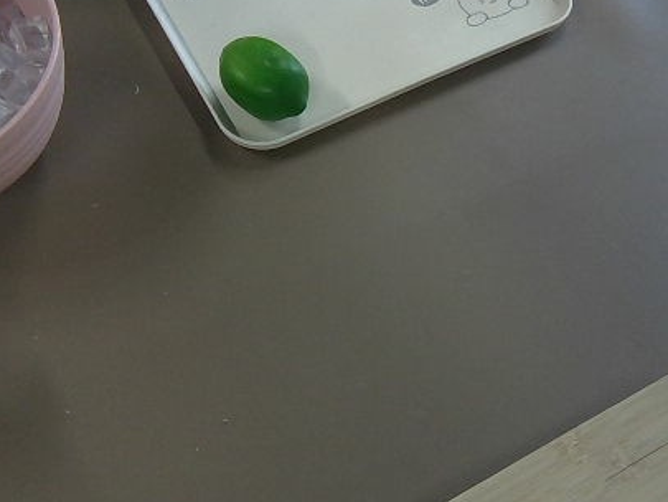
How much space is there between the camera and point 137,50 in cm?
59.4

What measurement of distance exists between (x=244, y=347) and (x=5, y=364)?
0.141 meters

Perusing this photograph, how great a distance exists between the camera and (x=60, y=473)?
451 millimetres

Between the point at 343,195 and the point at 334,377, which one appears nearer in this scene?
the point at 334,377

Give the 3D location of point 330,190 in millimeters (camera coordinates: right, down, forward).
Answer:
(-2, -42, 538)

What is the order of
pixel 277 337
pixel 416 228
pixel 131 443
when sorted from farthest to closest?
pixel 416 228
pixel 277 337
pixel 131 443

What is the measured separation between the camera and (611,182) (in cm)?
54.1

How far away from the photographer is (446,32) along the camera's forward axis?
601 mm

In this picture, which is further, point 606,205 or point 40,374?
point 606,205

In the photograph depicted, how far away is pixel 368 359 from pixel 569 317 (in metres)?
0.135

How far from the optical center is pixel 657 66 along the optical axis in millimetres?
591

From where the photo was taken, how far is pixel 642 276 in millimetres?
506

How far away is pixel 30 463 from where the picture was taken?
0.454m

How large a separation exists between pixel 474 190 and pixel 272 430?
215 mm

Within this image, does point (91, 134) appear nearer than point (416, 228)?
No

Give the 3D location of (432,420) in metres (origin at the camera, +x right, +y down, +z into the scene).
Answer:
(0.060, 0.102, 0.463)

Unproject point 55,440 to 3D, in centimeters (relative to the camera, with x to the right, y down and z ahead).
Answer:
(-15.9, 10.8, 46.0)

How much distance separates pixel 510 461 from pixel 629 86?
0.313 m

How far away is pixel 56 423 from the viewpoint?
1.524ft

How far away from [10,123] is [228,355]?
0.597ft

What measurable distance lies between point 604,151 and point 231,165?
27.3 cm

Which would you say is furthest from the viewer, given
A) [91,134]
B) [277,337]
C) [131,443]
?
[91,134]

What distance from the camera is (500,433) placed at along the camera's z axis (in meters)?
0.459
